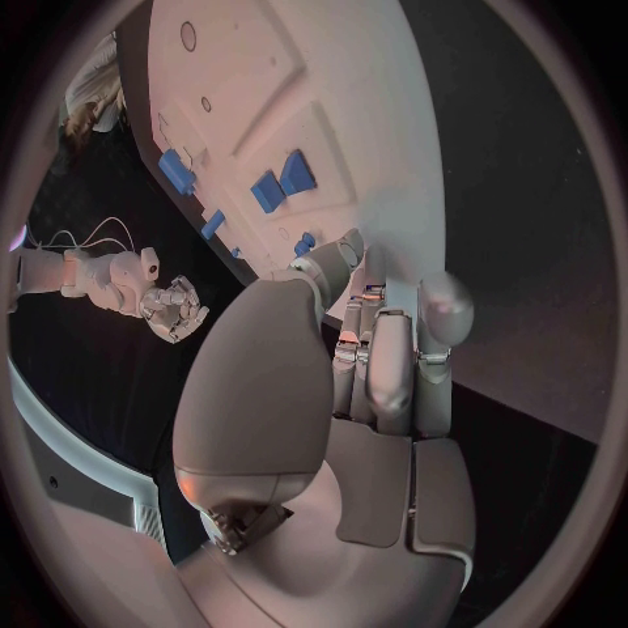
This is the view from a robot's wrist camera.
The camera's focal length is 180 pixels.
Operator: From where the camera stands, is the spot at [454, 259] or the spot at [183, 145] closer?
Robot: The spot at [454, 259].
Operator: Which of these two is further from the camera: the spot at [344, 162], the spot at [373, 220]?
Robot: The spot at [373, 220].
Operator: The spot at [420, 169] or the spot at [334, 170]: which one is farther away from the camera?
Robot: The spot at [334, 170].
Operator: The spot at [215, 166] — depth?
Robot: 0.168 m.
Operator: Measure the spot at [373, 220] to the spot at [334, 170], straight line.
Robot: 0.037 m.
